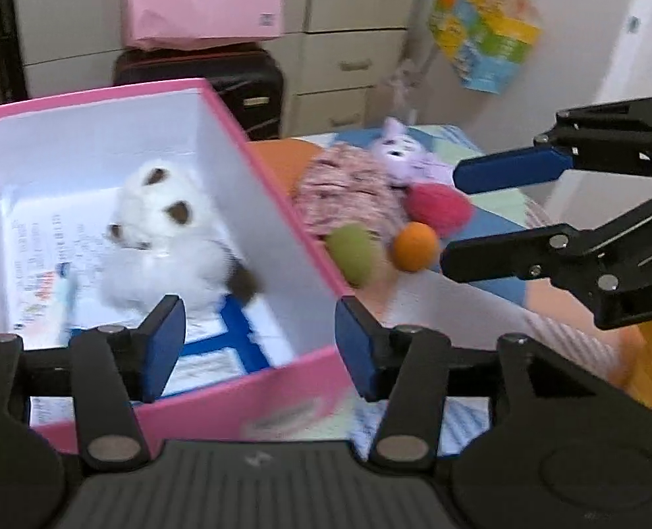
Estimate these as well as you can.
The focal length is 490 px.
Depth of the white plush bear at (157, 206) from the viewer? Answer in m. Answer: Somewhere near 0.354 meters.
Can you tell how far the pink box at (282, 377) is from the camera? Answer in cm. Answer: Looks like 23.5 centimeters.
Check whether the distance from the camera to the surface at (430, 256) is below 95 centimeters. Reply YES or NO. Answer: YES.
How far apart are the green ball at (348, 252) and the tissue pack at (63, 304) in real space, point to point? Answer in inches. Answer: I'd say 9.0 inches.
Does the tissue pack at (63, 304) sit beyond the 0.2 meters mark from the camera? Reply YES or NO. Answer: YES.
